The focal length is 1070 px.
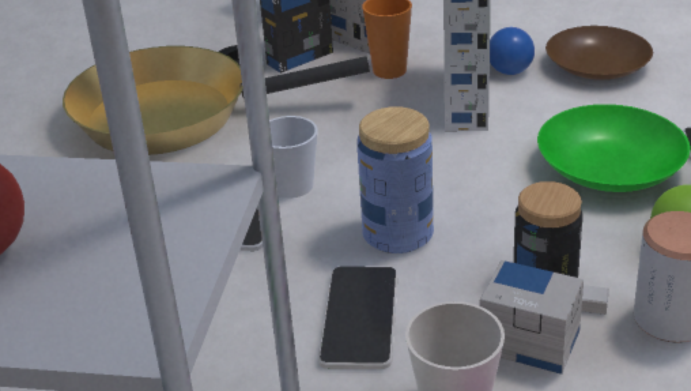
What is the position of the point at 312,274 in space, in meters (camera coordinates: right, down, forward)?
(-0.036, 0.085, 1.155)

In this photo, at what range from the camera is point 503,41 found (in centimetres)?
144.6

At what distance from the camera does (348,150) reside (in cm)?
135.2

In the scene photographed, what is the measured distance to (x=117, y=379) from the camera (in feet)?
2.096

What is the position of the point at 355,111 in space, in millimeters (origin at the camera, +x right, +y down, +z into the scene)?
(14, -113, 1431)

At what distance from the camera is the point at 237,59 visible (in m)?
1.563

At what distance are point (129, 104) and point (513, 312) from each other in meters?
0.564

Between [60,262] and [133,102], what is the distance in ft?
0.804

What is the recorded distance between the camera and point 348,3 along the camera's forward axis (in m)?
1.541

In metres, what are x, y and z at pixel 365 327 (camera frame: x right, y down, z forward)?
(0.020, 0.131, 1.069)

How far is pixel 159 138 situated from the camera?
4.387 ft

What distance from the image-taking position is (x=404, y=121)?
1.121 m

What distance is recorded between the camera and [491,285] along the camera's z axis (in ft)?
3.340

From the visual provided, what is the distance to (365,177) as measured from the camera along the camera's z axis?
1.131 metres
